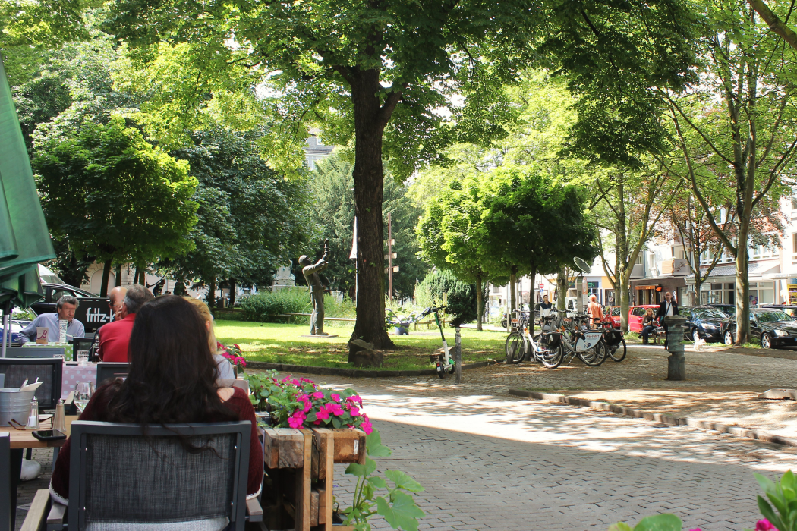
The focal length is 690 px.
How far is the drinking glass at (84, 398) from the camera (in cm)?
473.8
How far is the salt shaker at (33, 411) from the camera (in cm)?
407.8
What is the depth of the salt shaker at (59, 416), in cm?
397.5
